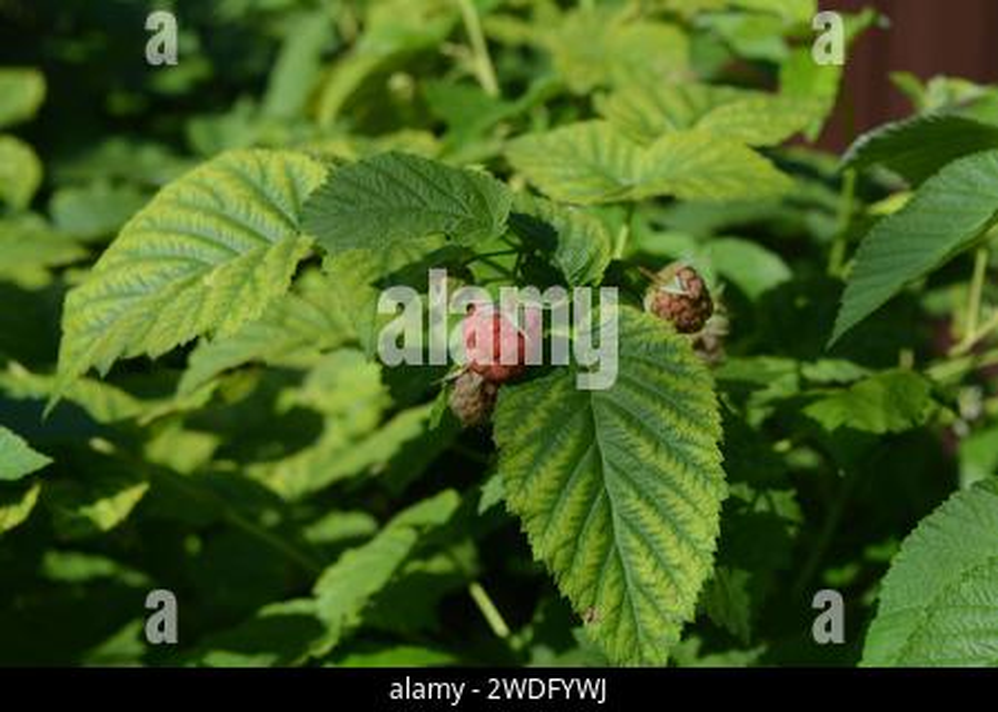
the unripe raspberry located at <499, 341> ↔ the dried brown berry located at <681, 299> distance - 48 millimetres
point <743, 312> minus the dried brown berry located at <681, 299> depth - 165 millimetres
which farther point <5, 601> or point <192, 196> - point <5, 601>
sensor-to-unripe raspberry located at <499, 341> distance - 450 millimetres
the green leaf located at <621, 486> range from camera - 446 millimetres
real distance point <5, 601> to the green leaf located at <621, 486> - 241 millimetres
